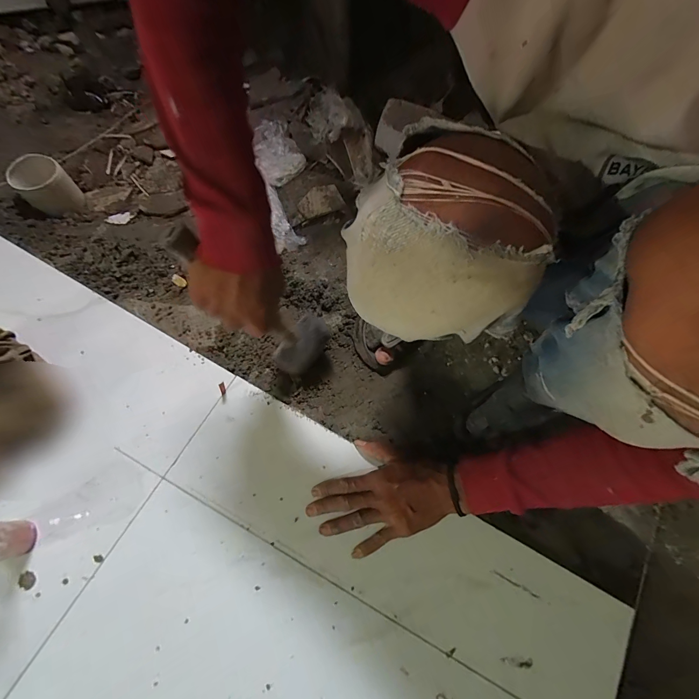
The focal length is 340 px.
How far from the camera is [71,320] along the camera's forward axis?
541mm

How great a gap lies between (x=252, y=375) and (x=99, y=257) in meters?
0.365

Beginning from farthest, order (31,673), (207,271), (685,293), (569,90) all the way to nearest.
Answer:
(31,673) → (207,271) → (569,90) → (685,293)

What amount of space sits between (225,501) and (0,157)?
3.036 feet

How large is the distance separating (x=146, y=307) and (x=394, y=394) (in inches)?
16.97

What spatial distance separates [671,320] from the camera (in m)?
0.152

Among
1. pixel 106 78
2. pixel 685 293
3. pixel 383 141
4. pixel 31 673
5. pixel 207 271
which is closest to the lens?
pixel 685 293

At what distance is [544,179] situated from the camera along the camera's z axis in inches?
7.69

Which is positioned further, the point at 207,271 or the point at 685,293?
the point at 207,271

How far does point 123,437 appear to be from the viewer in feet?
1.583

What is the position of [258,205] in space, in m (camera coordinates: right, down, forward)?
(-0.075, -0.120, 0.286)

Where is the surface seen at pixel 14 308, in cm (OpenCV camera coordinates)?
(-53.3, -6.5, 54.7)

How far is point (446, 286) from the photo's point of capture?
179 mm

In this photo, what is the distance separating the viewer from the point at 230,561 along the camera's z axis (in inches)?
17.03

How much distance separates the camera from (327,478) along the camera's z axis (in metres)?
0.471

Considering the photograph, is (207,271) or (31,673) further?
(31,673)

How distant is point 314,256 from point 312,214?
127 millimetres

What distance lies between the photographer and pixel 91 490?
18.19 inches

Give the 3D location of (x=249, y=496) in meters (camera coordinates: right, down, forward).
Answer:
(-0.134, 0.197, 0.461)

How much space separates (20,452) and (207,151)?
48.8 cm

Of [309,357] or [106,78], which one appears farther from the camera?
[106,78]

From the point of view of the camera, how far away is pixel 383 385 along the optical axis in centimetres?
56.7

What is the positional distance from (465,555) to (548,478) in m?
0.163
